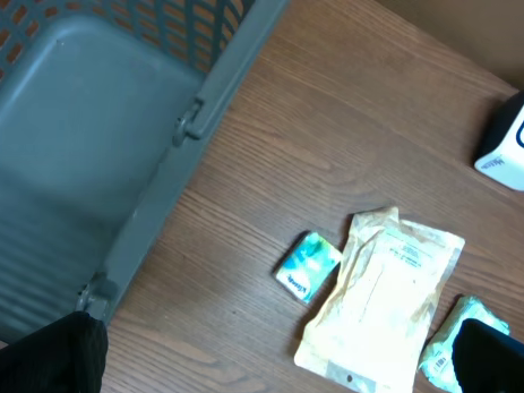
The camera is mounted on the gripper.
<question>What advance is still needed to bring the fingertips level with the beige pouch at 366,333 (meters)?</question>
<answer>Looking down the gripper's axis, the fingertips are behind the beige pouch at 366,333 by 0.254 meters.</answer>
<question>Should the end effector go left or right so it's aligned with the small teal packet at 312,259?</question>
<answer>To center on the small teal packet at 312,259, the arm must translate right.</answer>
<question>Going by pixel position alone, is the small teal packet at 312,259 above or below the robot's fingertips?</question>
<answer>The small teal packet at 312,259 appears above the robot's fingertips in the shot.</answer>
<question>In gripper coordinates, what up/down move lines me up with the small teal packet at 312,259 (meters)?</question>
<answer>The up/down move of the end effector in its own frame that lines it up with the small teal packet at 312,259 is 0.180 meters down.</answer>
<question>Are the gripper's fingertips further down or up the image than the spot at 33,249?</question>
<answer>The gripper's fingertips are further down in the image.</answer>
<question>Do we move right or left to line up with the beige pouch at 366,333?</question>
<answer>The beige pouch at 366,333 lies to the gripper's right.</answer>
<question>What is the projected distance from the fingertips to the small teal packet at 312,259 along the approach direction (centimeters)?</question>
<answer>Depth-wise, along the approach, the small teal packet at 312,259 lies in front of the fingers by 29.6 centimeters.</answer>
